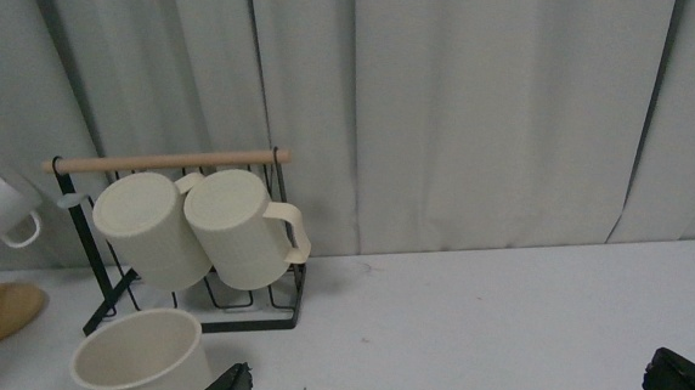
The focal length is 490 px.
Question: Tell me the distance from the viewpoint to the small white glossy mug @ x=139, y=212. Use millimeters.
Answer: 422

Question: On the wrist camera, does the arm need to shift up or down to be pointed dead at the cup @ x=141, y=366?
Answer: down

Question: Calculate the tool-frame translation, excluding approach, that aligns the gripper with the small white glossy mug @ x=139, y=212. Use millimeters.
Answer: 229 left; 107 down

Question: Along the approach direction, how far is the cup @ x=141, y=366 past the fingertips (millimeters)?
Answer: 238

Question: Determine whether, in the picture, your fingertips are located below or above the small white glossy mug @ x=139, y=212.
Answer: below

